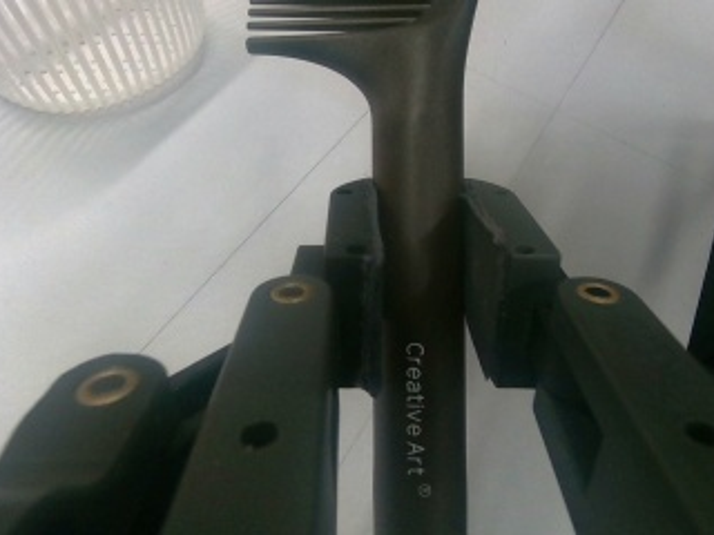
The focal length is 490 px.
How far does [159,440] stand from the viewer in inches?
2.45

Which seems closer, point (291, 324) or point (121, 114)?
point (291, 324)

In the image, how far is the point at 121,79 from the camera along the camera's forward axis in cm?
25.6

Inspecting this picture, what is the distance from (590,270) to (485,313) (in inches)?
6.85

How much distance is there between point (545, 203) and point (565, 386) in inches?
7.86

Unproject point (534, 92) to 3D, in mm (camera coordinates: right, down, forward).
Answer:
(112, -110, 298)

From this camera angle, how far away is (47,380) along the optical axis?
0.195m

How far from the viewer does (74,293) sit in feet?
0.704

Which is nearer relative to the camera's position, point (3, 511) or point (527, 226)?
point (3, 511)

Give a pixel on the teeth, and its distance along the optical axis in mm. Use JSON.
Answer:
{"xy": [338, 23], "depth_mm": 93}

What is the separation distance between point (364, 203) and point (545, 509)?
0.150m

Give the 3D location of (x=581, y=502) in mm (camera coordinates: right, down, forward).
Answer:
(32, 34, 67)

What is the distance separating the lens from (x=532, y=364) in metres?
0.084

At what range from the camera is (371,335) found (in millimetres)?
82

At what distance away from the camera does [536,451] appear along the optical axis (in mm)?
188

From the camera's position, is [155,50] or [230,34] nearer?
[155,50]

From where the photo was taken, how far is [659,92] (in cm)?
30.7

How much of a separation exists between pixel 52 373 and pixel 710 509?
0.217 meters
